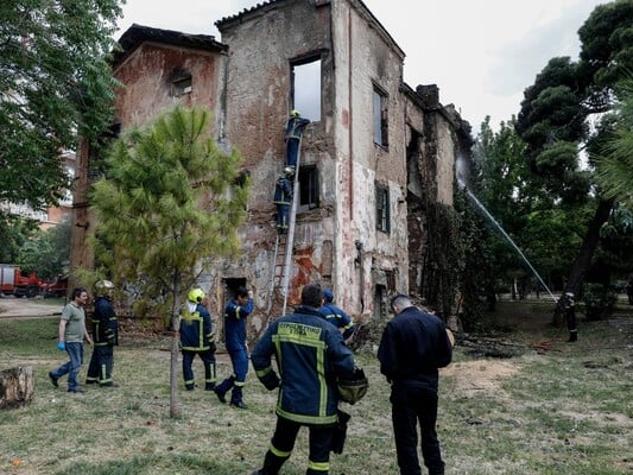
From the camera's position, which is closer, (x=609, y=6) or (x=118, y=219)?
(x=118, y=219)

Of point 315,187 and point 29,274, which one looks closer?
point 315,187

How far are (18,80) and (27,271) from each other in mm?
28690

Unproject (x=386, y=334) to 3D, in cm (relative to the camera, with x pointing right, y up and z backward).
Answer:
(65, -90, -482)

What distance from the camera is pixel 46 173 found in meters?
13.9

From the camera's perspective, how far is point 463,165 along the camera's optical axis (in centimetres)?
2531

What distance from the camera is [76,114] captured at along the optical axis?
14.7m

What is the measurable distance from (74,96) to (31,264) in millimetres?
26800

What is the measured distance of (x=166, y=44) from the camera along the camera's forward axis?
1743 centimetres

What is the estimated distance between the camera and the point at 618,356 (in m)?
14.2

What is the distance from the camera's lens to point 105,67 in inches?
554

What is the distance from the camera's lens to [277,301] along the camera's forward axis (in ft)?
46.2

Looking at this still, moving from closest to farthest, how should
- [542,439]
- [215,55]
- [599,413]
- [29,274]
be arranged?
[542,439] < [599,413] < [215,55] < [29,274]

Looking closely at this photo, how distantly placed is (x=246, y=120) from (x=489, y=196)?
1724 cm

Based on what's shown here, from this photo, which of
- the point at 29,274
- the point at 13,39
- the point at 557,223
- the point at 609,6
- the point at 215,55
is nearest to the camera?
the point at 13,39

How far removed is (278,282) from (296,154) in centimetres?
353

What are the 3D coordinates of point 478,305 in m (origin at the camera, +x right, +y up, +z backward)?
(6.89, -2.92, -22.12)

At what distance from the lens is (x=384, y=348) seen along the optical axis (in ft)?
15.8

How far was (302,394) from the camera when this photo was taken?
4.13 meters

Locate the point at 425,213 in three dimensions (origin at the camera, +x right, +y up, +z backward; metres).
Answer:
(4.19, 0.93, -19.86)

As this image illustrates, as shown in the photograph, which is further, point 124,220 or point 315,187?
point 315,187

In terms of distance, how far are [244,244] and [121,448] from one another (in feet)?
31.8

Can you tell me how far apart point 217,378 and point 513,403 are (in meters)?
5.57
